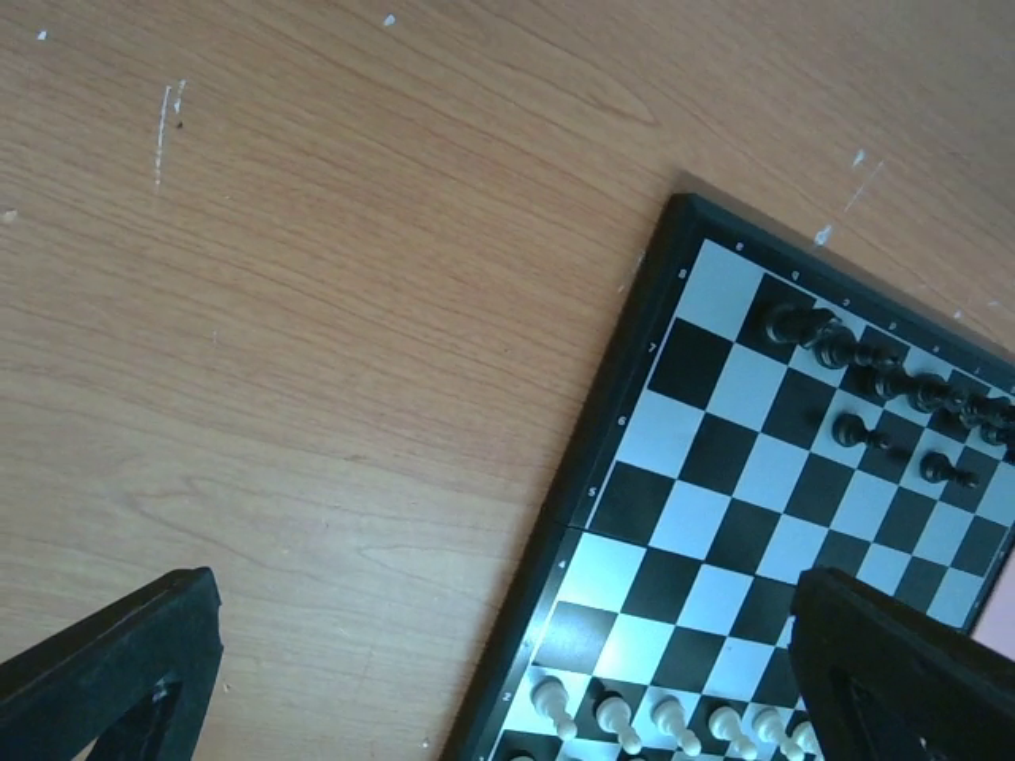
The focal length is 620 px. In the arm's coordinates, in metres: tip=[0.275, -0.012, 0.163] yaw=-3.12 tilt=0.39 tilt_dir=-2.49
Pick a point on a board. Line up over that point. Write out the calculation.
Board: pixel (706, 484)
Spot straight below the gripper: (381, 394)
Offset right in the picture ≈ 0.136 m
Offset up in the picture ≈ -0.047 m
Picture right, in the arm's axes = (cos(yaw), sin(yaw)) = (cos(-3.12), sin(-3.12)) = (-1.000, -0.022)
Picture up, in the arm's axes = (-sin(yaw), cos(yaw)) = (0.022, -1.000)
Move = offset right · picture right + offset up · picture up = 0.136 · (-1.000, -0.022) + (-0.047) · (0.022, -1.000) = (-0.137, 0.044) m
New position = tip + move = (0.275, -0.012) + (-0.137, 0.044) = (0.138, 0.032) m
Distance to move = √((-0.137)² + 0.044²) = 0.144 m
Lined up before the move (within 0.02 m)? 0.144 ≥ 0.02, so no
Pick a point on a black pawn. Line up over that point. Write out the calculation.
Black pawn: pixel (936, 466)
Spot straight below the gripper: (381, 394)
Offset right in the picture ≈ 0.266 m
Offset up in the picture ≈ -0.051 m
Picture right, in the arm's axes = (cos(yaw), sin(yaw)) = (cos(-3.12), sin(-3.12)) = (-1.000, -0.022)
Picture up, in the arm's axes = (-sin(yaw), cos(yaw)) = (0.022, -1.000)
Move = offset right · picture right + offset up · picture up = 0.266 · (-1.000, -0.022) + (-0.051) · (0.022, -1.000) = (-0.267, 0.045) m
New position = tip + move = (0.275, -0.012) + (-0.267, 0.045) = (0.008, 0.033) m
Distance to move = √((-0.267)² + 0.045²) = 0.271 m
Lined up before the move (within 0.02 m)? 0.271 ≥ 0.02, so no
